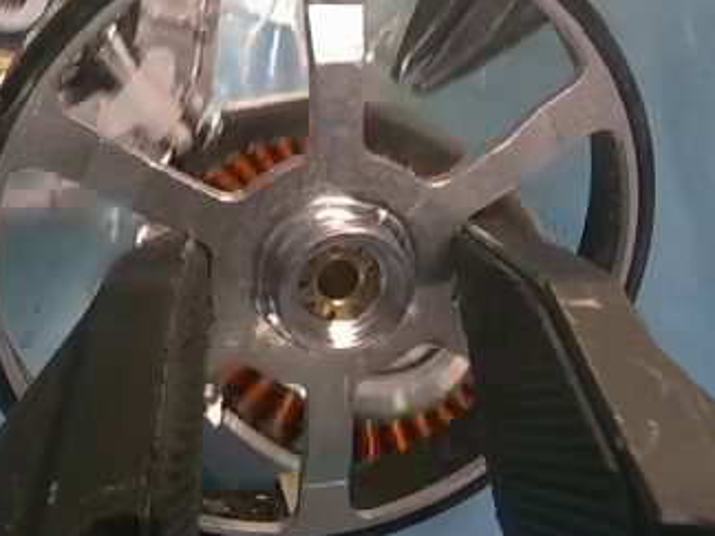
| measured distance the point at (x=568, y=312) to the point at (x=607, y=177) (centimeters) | 4.7 |
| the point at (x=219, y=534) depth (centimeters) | 12.5 |
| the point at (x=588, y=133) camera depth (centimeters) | 10.6 |
